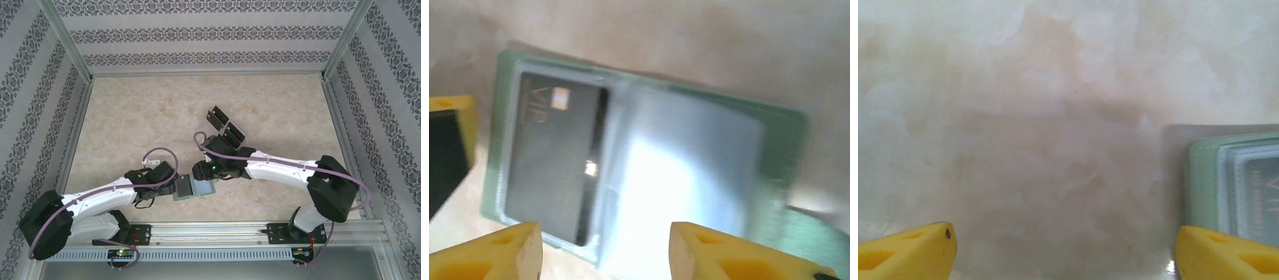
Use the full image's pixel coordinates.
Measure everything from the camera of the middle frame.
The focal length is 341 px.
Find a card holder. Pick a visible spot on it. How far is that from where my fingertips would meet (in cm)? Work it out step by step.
Where the fingertips would meet: pixel (605, 238), depth ≈ 9.3 cm
Card holder: pixel (645, 167), depth ≈ 16.2 cm
Forward = object depth - fingertip depth = 16.2 - 9.3 = 6.9 cm
Right of the fingertips ≈ 2.0 cm
Down from the fingertips ≈ -0.8 cm
Straight-line distance = sqrt(forward^2 + right^2 + down^2) = sqrt(6.9^2 + 2.0^2 + (-0.8)^2) = 7.2 cm
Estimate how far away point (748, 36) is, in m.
0.14
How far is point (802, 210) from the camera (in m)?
0.14
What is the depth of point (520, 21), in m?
0.20
